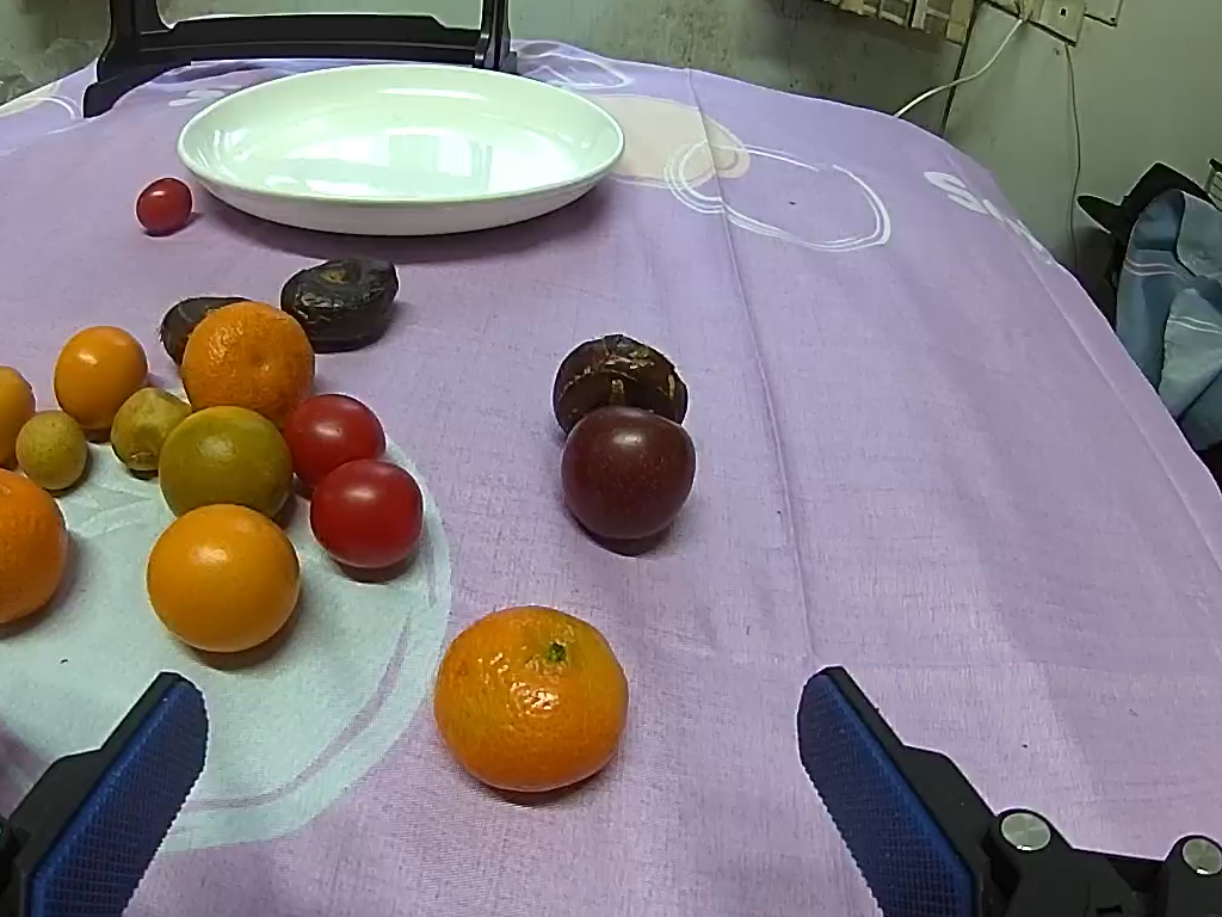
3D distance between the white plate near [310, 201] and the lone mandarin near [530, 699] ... 9.5 inches
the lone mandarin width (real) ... 1.7 inches
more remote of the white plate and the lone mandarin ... the white plate
